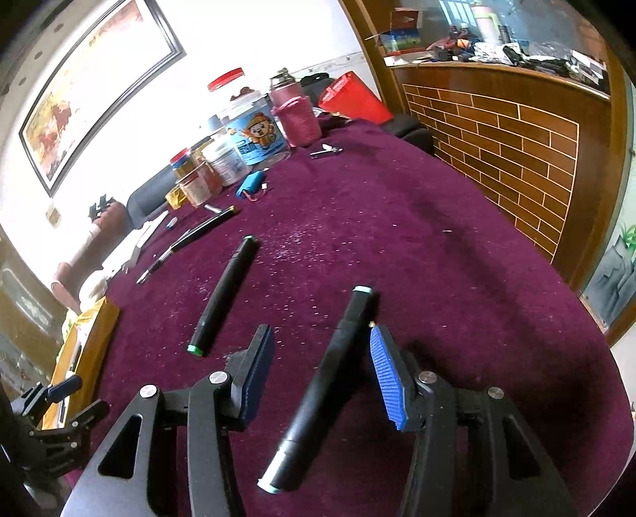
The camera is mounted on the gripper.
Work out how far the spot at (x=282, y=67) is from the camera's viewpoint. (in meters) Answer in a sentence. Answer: From the lens, the spot at (x=282, y=67) is about 1.238 meters away.
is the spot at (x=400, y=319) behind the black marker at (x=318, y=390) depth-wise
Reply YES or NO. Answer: YES
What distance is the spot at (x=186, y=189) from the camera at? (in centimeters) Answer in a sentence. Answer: The distance from the camera to the spot at (x=186, y=189) is 45.9 centimeters.
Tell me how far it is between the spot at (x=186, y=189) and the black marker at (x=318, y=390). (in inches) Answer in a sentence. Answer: The spot at (x=186, y=189) and the black marker at (x=318, y=390) sit about 19.9 inches from each other.
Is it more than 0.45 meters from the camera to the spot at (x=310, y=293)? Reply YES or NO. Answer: NO
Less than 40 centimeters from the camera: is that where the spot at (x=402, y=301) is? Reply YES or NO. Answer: YES
